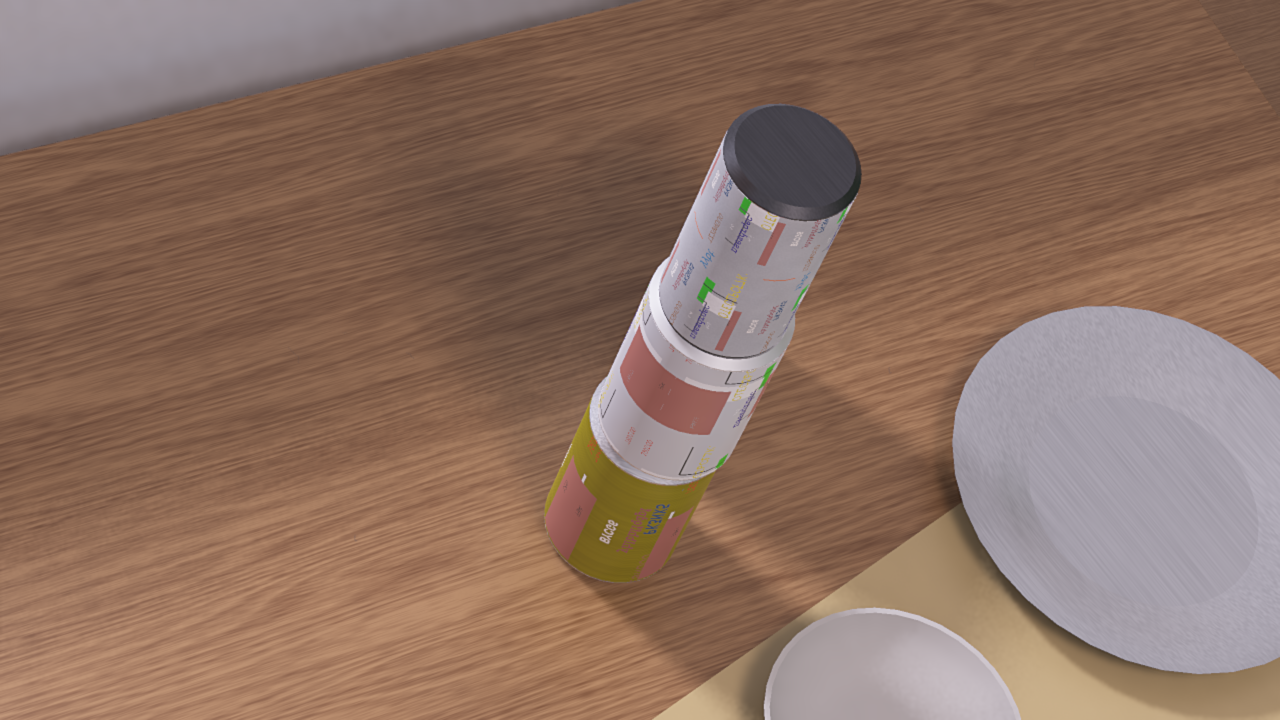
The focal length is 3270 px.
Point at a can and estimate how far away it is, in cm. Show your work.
Position in the image: (759, 230)
Edge pixels: (696, 200), (821, 262)
Span in the image = sqrt((821 - 696)^2 + (262 - 200)^2) = 140 px
Actual span ≈ 6.5 cm
Distance = focal length * actual span / span in the image = 3270 * 6.5 / 140 = 151.8 cm
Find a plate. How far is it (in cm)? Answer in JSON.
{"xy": [1130, 484], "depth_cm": 186.5}
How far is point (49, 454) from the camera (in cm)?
170.2
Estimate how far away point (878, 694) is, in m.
1.743
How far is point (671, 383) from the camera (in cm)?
159.1
